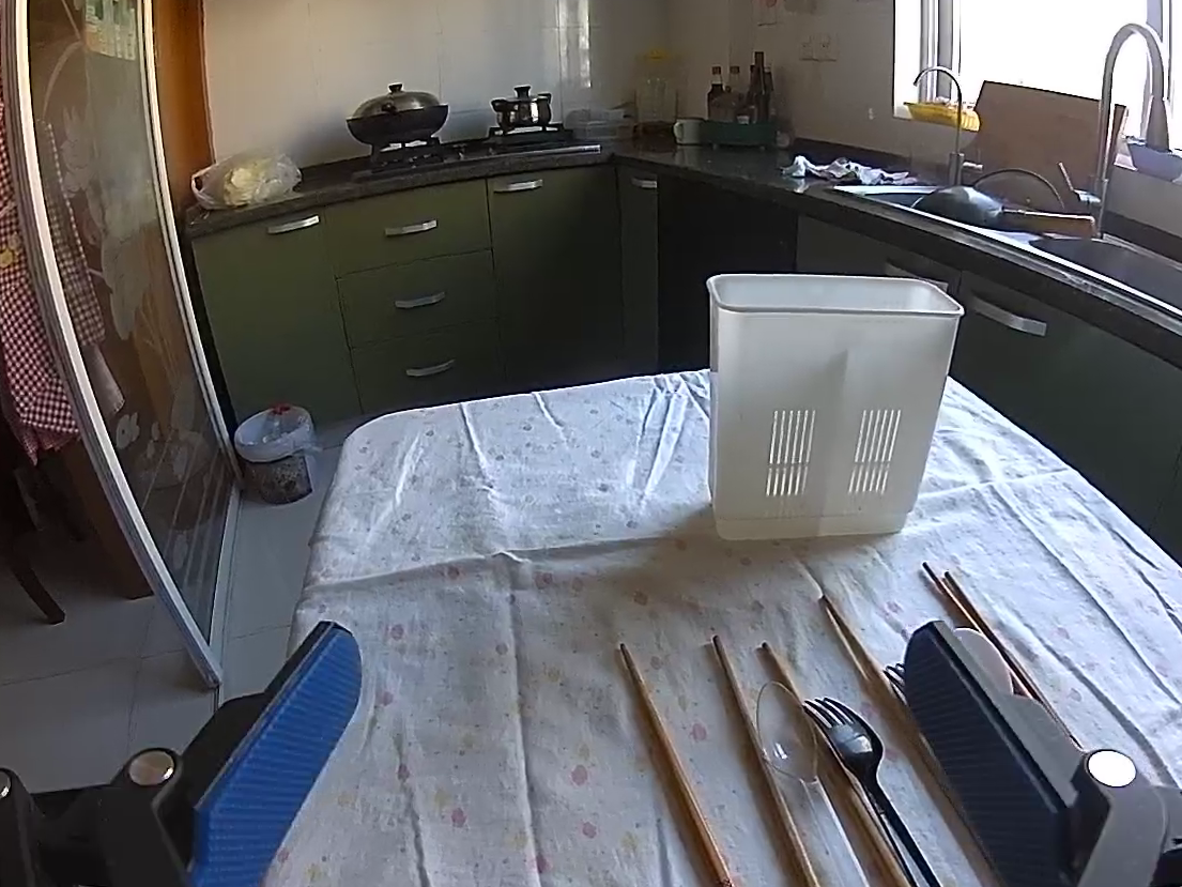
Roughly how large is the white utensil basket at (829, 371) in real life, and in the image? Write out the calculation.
Real size ≈ 16.4 cm
Edges: (835, 277), (835, 534)
Size in the image = 534 - 277 = 257 px
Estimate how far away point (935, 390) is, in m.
0.359
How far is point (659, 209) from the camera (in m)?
1.688
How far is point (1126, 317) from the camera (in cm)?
60.5
